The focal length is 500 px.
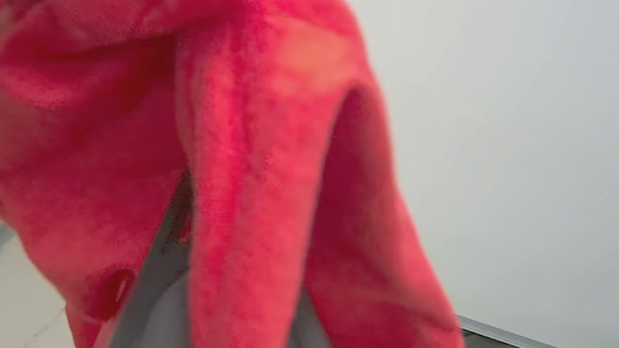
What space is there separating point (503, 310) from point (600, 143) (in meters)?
0.253

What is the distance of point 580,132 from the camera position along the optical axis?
21.68 inches

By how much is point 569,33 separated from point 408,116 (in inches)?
6.82

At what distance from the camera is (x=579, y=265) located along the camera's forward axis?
2.056 ft

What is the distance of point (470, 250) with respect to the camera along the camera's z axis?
2.159ft

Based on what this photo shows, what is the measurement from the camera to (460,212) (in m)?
0.636

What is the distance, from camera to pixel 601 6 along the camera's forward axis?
0.489 metres

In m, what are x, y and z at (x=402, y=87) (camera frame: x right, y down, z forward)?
(0.102, -0.098, 0.578)

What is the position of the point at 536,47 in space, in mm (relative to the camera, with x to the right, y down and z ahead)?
(221, -126, 521)

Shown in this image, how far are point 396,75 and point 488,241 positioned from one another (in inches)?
9.27

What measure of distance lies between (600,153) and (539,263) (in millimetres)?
154

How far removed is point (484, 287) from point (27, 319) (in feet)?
2.070

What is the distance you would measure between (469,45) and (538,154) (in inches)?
5.61

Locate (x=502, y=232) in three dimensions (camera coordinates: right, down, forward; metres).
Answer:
(0.225, 0.068, 0.633)

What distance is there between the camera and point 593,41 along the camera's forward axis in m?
0.506

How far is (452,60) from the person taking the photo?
549mm

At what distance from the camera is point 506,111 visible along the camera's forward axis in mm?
560

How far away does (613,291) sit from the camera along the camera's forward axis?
63.1cm
